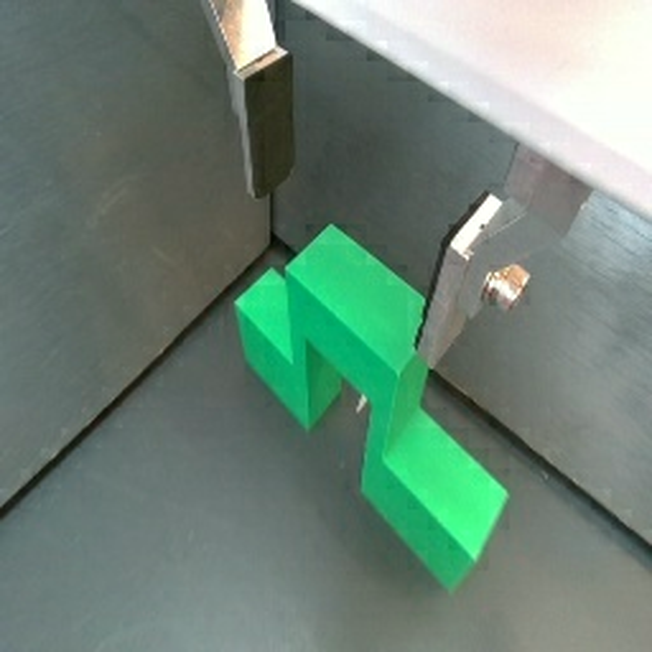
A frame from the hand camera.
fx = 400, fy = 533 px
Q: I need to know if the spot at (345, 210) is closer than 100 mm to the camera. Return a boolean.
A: False
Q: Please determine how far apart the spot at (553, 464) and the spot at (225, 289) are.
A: About 23.4 cm.
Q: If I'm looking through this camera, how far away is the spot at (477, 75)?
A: About 6.9 cm.
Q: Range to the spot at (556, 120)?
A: About 6.4 cm.
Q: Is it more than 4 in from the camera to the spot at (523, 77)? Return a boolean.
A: False
